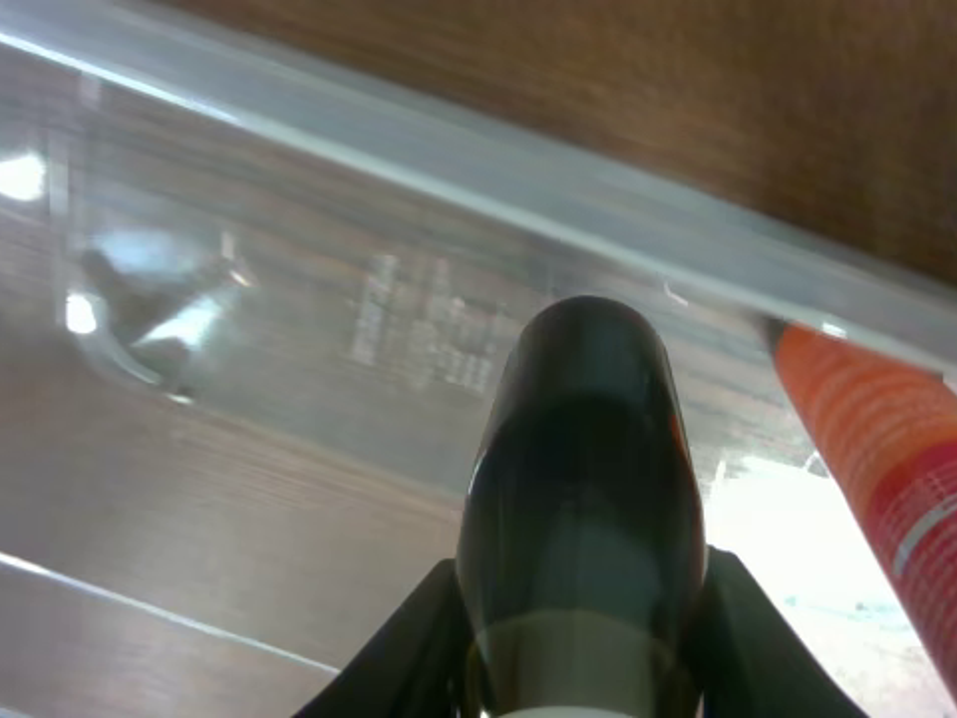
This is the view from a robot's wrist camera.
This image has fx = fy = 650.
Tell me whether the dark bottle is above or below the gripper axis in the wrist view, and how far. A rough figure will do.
Up: 2 cm
